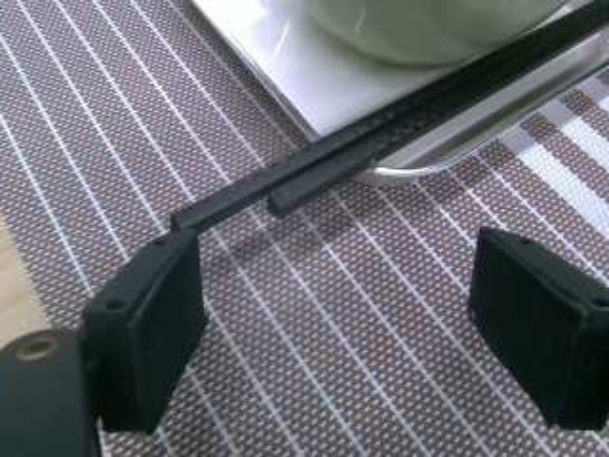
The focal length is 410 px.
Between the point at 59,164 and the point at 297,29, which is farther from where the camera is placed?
the point at 297,29

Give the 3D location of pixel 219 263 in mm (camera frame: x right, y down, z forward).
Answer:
(-25, 10, 121)

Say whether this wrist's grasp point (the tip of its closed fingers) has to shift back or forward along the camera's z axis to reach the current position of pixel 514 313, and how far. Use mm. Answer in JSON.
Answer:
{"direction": "back", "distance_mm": 31}

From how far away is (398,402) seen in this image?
10.7cm

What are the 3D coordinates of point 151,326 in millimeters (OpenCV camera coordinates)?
(-25, 16, 68)

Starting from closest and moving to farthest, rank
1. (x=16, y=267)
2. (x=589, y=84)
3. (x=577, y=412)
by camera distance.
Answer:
(x=577, y=412) < (x=16, y=267) < (x=589, y=84)

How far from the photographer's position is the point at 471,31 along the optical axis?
0.119m

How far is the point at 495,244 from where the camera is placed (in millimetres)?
88

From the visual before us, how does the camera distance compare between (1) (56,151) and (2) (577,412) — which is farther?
(1) (56,151)

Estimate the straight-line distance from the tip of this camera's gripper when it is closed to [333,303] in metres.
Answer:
0.015

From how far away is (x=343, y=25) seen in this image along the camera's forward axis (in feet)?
0.439

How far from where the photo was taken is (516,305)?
0.081 metres

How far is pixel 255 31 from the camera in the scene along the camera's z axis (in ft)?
0.529

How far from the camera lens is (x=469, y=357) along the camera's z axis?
0.113m

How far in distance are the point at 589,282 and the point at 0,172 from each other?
0.160 meters

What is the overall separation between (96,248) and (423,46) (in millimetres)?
116

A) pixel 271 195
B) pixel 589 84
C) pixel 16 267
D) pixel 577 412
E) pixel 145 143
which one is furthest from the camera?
pixel 589 84

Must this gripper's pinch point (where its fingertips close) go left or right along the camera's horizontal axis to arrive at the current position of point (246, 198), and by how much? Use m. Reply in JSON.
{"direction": "left", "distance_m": 0.021}

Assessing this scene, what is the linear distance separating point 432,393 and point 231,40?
0.138 meters

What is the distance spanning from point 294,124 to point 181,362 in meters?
0.091

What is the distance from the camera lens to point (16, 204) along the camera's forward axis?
125 millimetres

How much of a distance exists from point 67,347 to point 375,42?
122mm

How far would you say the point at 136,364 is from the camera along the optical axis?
0.064 meters

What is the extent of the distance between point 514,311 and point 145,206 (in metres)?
0.104

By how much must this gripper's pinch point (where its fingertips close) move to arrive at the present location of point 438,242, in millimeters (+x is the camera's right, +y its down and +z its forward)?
(34, -3, 14)

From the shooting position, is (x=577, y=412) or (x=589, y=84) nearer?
(x=577, y=412)

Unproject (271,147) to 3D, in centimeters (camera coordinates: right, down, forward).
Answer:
(-1.1, -2.7, 13.9)
